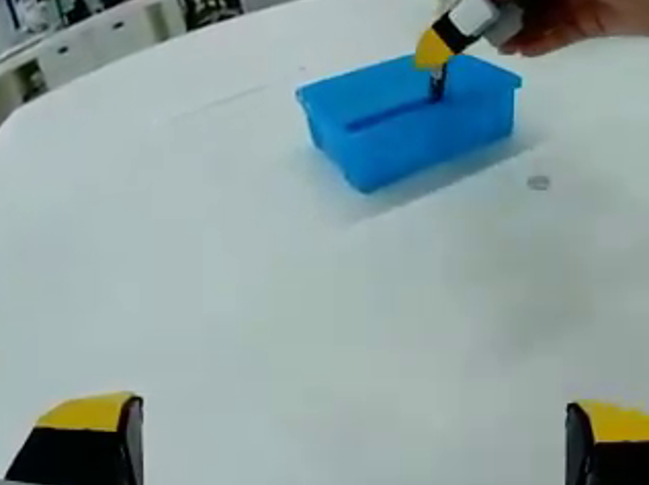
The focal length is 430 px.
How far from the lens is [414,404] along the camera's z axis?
199 mm

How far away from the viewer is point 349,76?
37.7 centimetres

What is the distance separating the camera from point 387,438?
18.9 centimetres

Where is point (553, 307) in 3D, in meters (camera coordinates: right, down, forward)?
(0.128, 0.040, 0.217)

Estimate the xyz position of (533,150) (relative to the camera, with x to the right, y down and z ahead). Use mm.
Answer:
(175, -75, 326)

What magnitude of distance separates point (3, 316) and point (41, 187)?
23.4 centimetres

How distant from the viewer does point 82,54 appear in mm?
2128

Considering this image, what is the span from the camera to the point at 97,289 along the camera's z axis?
0.310 meters

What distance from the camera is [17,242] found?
1.283 ft

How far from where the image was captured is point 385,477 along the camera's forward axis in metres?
0.175

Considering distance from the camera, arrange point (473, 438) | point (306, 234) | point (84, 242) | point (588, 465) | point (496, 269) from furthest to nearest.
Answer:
point (84, 242) → point (306, 234) → point (496, 269) → point (473, 438) → point (588, 465)

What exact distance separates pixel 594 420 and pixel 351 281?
191 millimetres

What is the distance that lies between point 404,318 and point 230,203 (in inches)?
7.34

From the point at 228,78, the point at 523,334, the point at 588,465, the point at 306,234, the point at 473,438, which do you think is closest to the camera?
the point at 588,465

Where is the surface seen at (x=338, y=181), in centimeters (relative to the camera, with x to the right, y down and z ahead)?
(1.2, -5.0, 34.9)

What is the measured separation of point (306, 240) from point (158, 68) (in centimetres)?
64.7

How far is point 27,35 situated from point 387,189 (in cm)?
570.4

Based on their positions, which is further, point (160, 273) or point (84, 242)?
point (84, 242)

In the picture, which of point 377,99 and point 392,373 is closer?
point 392,373

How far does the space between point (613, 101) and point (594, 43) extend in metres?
0.198

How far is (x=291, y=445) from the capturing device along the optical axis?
0.197m

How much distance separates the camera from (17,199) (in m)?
0.474

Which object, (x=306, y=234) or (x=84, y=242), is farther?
(x=84, y=242)
